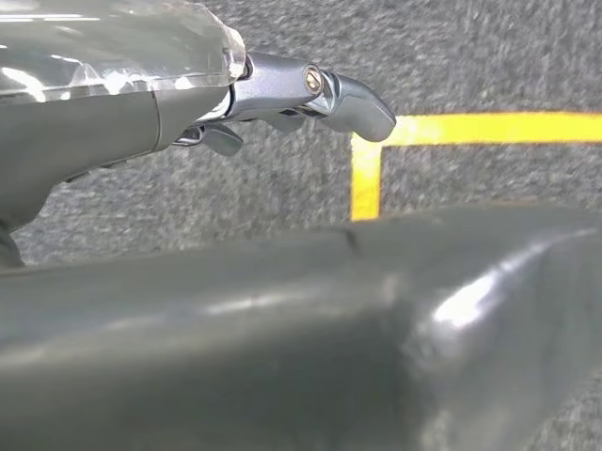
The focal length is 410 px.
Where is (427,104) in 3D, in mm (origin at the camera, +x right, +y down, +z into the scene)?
(148, -142, 481)

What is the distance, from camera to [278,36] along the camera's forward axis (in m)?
0.49

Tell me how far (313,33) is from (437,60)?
0.487 ft

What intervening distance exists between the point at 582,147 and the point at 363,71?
266 mm

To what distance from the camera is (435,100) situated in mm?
479

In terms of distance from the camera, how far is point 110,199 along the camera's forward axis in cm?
55.2

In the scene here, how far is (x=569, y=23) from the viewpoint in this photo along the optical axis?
449mm

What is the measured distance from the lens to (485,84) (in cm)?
46.9

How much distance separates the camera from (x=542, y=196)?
0.48 m

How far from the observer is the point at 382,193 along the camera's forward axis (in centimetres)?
50.6

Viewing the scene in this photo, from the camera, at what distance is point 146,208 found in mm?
548

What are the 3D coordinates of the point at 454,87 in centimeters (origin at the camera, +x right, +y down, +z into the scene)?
(17.8, -16.0, 47.4)

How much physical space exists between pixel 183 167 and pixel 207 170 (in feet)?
0.11

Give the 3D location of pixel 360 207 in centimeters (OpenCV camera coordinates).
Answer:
(7.4, -2.3, 51.2)

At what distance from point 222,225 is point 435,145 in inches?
11.30

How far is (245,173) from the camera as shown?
1.713 feet

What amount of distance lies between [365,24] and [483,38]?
0.13 metres

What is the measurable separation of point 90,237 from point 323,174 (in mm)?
340
